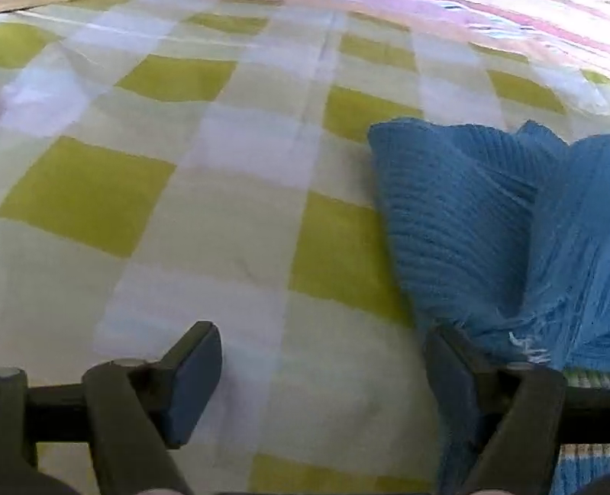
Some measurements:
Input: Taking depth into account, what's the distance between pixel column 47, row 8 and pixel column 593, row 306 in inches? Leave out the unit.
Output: 15.1
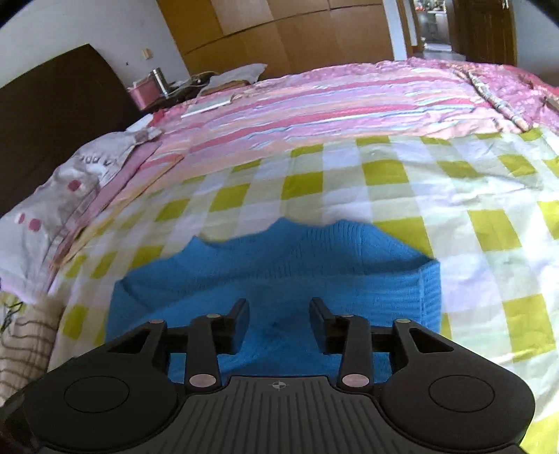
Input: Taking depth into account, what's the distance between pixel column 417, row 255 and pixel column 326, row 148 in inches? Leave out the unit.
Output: 9.9
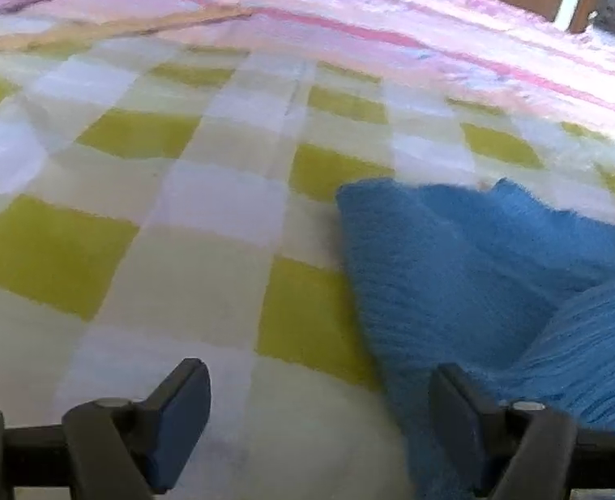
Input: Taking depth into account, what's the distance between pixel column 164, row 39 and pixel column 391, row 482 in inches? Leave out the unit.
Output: 16.9
